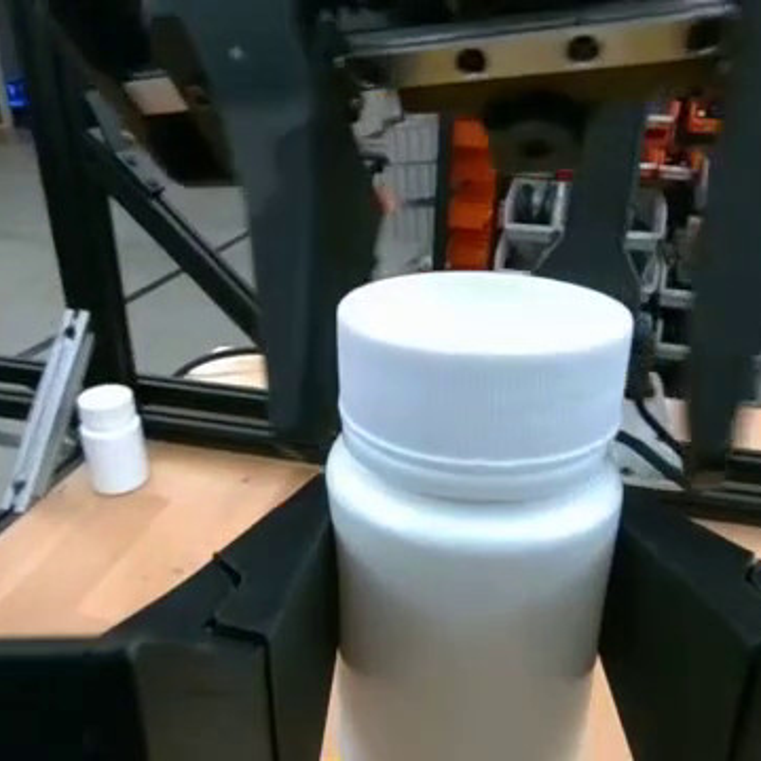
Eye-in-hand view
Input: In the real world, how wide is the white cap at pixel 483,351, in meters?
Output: 0.032 m.
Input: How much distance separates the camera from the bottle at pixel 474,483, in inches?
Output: 3.0 in.
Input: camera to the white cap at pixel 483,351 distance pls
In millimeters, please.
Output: 70 mm.
